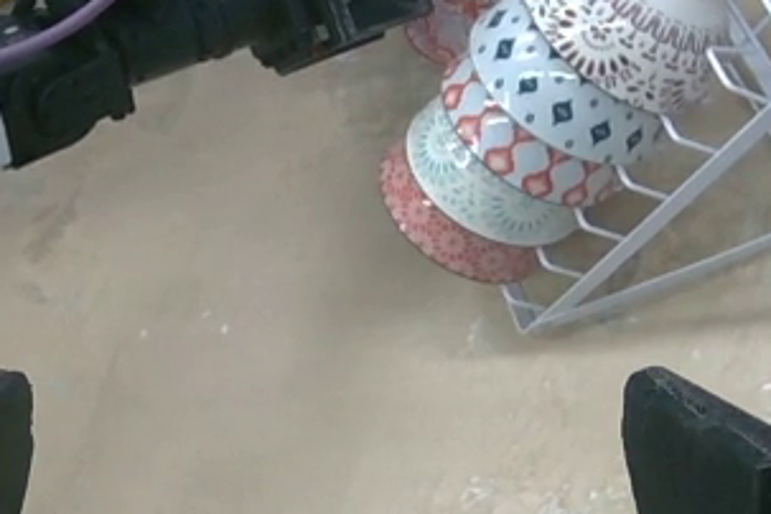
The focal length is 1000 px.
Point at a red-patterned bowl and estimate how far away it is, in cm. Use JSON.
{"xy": [487, 260], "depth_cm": 57.2}
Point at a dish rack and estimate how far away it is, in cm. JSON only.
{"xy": [764, 113], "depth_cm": 46.8}
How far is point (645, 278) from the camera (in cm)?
61.1
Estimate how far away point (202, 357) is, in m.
0.724
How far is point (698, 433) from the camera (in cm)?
12.0
